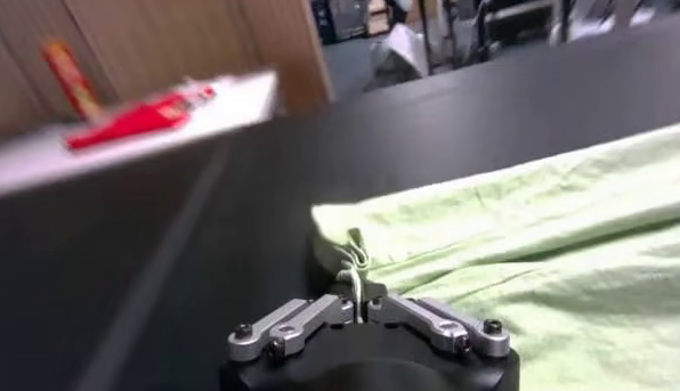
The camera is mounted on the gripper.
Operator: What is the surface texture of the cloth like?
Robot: The cloth has a soft surface with visible folds and wrinkles.
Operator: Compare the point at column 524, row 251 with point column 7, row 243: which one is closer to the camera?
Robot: The point at column 524, row 251
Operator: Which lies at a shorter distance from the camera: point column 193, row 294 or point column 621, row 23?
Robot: Point column 193, row 294
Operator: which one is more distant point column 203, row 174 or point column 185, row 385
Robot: Point column 203, row 174
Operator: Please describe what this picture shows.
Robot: A robotic gripper with metallic finger linkages is pinching the edge of a pale green cloth on a dark table, with a white surface holding a red item and a cluttered area in the background.
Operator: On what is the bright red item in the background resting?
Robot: The bright red item is resting on a white surface.
